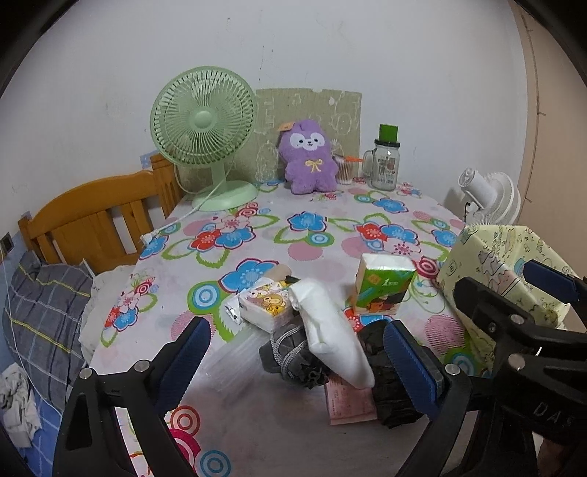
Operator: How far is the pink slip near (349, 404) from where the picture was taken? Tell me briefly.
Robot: The distance from the camera to the pink slip near (349, 404) is 6.2 inches.
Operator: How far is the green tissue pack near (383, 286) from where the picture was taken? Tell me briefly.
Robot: The distance from the camera to the green tissue pack near (383, 286) is 8.4 inches.
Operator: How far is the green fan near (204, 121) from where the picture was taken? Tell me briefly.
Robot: The distance from the camera to the green fan near (204, 121) is 13.4 inches.
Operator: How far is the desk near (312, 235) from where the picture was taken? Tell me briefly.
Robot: The distance from the camera to the desk near (312, 235) is 15.5 inches.
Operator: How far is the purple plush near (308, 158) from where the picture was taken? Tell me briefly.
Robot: The distance from the camera to the purple plush near (308, 158) is 20.8 inches.
